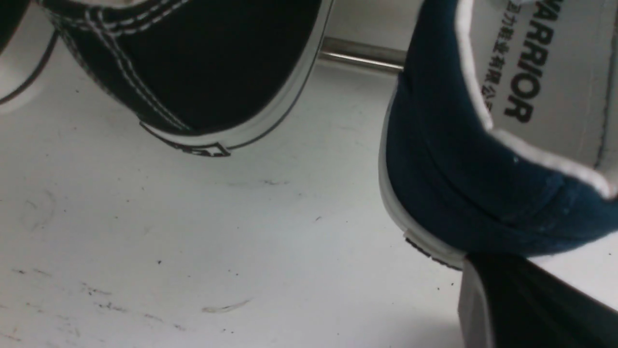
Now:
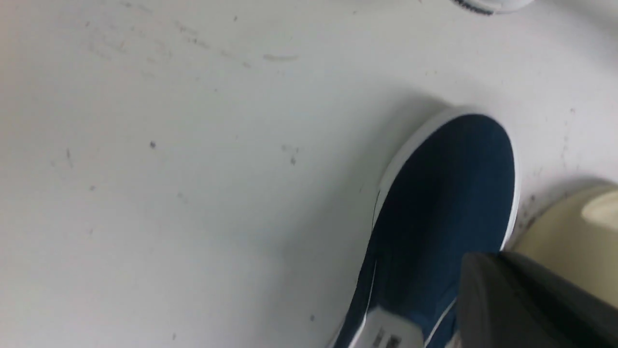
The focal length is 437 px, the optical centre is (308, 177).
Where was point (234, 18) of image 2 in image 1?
[158, 263]
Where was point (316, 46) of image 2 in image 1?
[273, 279]
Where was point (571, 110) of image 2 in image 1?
out of view
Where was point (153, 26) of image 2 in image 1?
[54, 296]
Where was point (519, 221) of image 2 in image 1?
out of view
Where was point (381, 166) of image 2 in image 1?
out of view
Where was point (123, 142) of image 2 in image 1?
out of view
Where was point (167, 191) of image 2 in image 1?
out of view
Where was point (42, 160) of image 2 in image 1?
out of view
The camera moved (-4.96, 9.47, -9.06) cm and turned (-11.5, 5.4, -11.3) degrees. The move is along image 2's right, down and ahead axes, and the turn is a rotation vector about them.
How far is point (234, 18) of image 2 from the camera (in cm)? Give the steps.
Match in image 1: (158, 263)
Lens distortion: small
With the camera's turn undone = (158, 263) rotated by (11.5, -5.4, 11.3) degrees = (107, 140)
Parallax in x = 107 − 234 = -127 px
Pixels from centre = 107 − 308 = -201 px
Depth = (focal length × move right − pixels from centre × move ahead) ÷ parallax = (437 × (-4.96) − (-201) × (-9.06)) ÷ (-127) = (-2167.52 − 1821.06) ÷ (-127) = -3988.58 ÷ (-127) = 31.4 cm
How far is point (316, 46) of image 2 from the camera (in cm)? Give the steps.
Match in image 1: (273, 279)
Lens distortion: small
With the camera's turn undone = (273, 279) rotated by (11.5, -5.4, 11.3) degrees = (222, 178)
Parallax in y = 178 − 46 = 132 px
Pixels from centre = 178 − 177 = 1 px
Depth = (focal length × move down − pixels from centre × move ahead) ÷ parallax = (437 × 9.47 − 1 × (-9.06)) ÷ 132 = (4138.39 − (-9.06)) ÷ 132 = 4147.45 ÷ 132 = 31.4 cm
